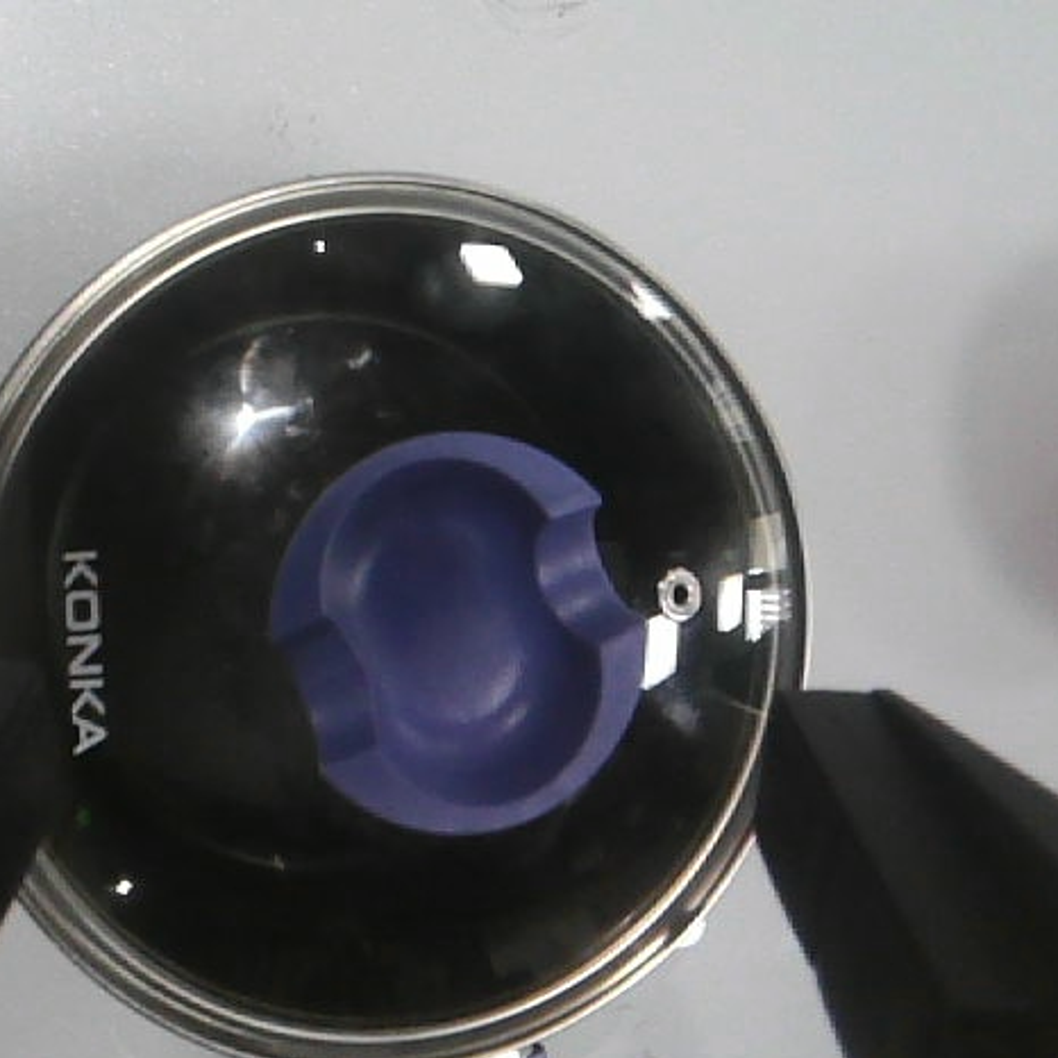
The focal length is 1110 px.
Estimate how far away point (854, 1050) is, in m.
0.087
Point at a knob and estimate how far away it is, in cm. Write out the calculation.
Location: (464, 639)
Endpoints: (392, 445), (524, 822)
Size in pixels = √((524 - 392)² + (822 - 445)²) = 399 px
Physical size ≈ 6.2 cm
Distance = focal length × physical size / size in pixels = 1110 × 6.2 / 399 = 17.2 cm
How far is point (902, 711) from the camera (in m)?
0.098
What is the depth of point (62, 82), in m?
0.299
